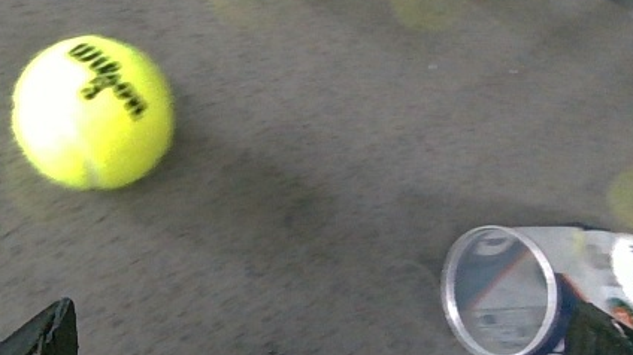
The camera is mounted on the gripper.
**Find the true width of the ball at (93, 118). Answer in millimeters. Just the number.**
67

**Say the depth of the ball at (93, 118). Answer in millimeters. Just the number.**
240

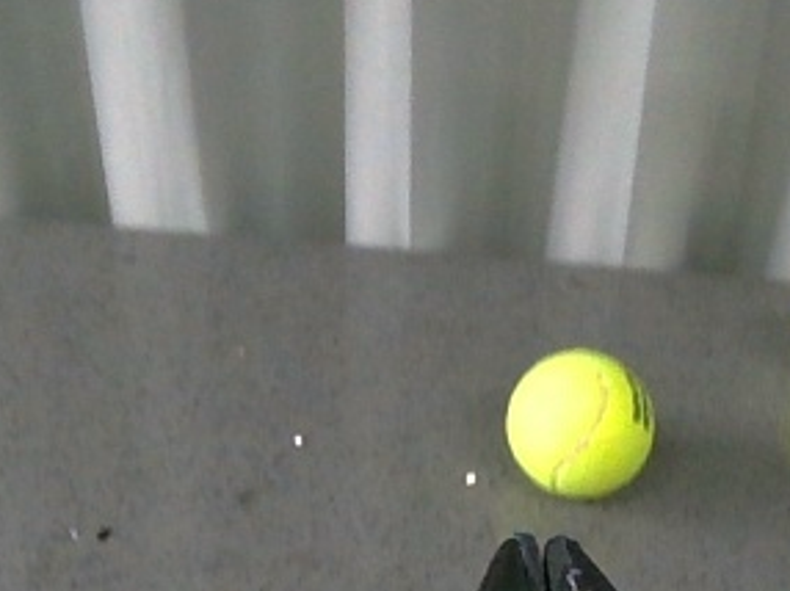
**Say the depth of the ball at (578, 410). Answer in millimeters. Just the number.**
487

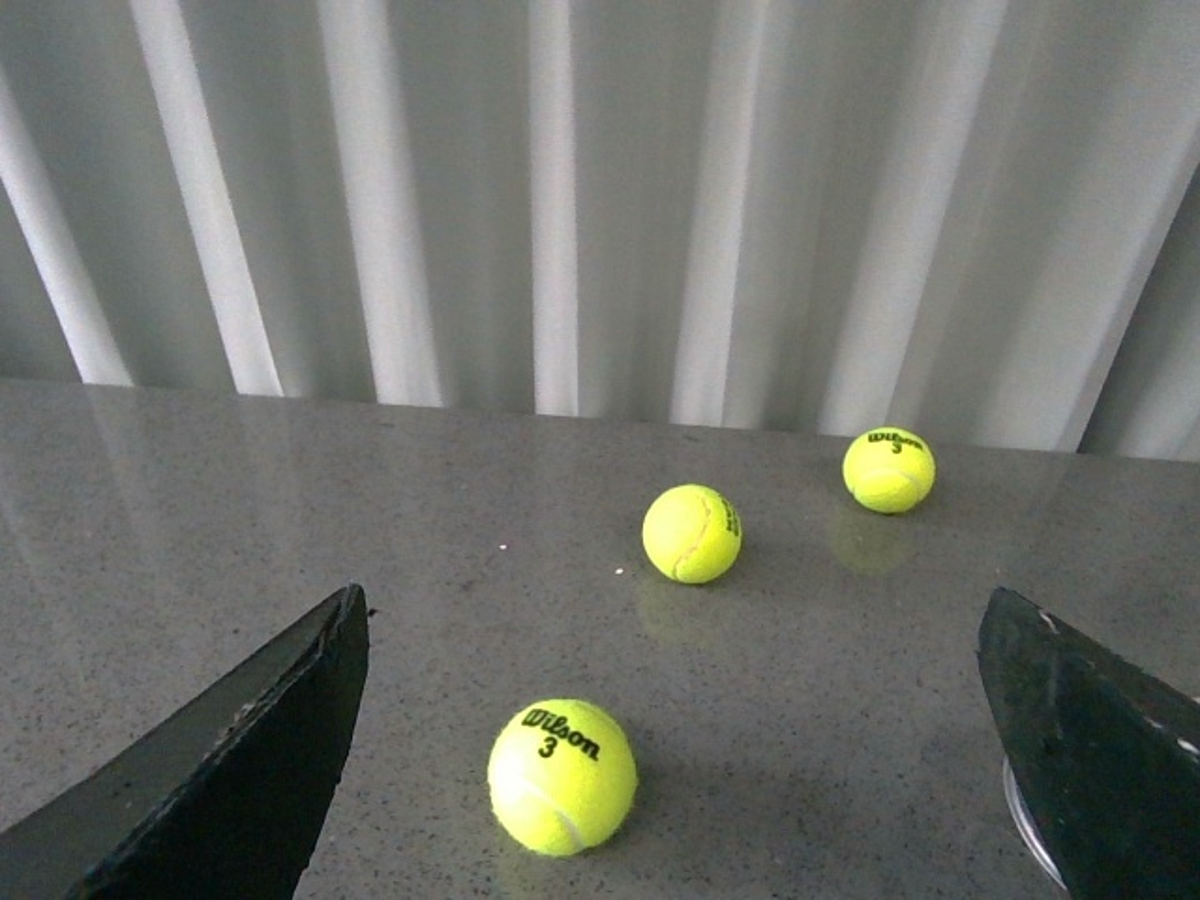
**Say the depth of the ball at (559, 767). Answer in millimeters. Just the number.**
325

